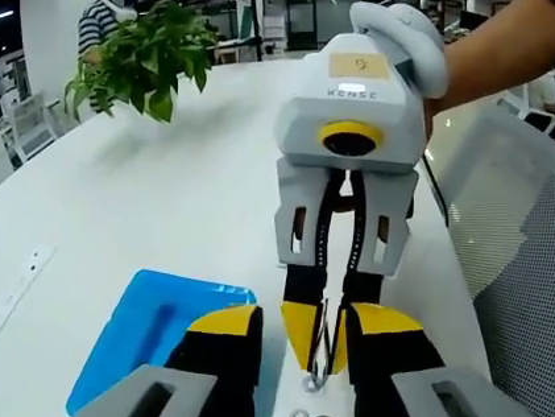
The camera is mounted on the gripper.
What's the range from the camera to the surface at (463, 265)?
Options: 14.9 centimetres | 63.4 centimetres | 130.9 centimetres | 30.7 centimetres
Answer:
30.7 centimetres
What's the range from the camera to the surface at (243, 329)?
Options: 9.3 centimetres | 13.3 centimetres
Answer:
9.3 centimetres
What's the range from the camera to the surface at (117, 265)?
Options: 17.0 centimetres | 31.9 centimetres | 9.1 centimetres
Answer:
31.9 centimetres
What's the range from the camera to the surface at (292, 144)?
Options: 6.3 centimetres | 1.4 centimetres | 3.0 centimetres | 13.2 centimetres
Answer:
13.2 centimetres
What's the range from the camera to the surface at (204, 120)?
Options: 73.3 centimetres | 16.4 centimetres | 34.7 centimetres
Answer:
73.3 centimetres
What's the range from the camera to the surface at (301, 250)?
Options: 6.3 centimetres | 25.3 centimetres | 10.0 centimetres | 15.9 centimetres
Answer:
15.9 centimetres
